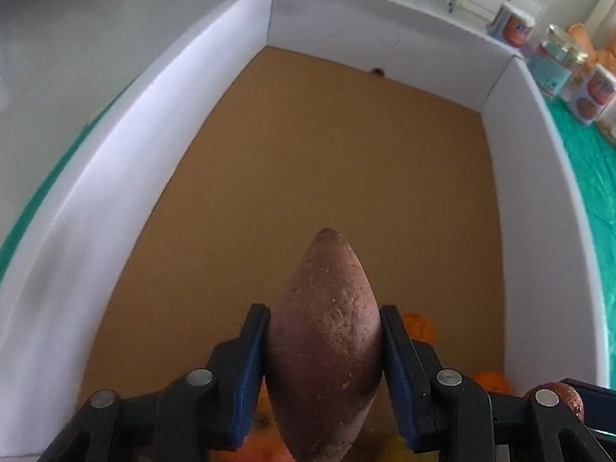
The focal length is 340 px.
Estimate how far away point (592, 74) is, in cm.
41.5
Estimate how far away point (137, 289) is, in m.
0.20
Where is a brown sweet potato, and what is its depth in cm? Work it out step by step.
Location: (324, 329)
Edges: (265, 348), (381, 348)
Size in pixels = 381 - 265 = 116 px
True size ≈ 3.6 cm
Distance = focal length * true size / size in pixels = 340 * 3.6 / 116 = 10.6 cm
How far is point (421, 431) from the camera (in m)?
0.07
